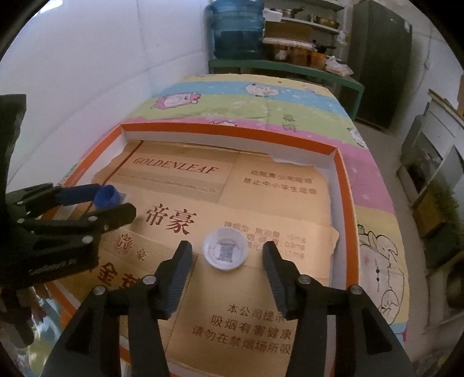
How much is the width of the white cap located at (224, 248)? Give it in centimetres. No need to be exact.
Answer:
3 centimeters
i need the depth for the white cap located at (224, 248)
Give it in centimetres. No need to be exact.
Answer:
12 centimeters
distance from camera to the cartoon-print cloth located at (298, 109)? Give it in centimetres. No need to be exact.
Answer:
30 centimeters
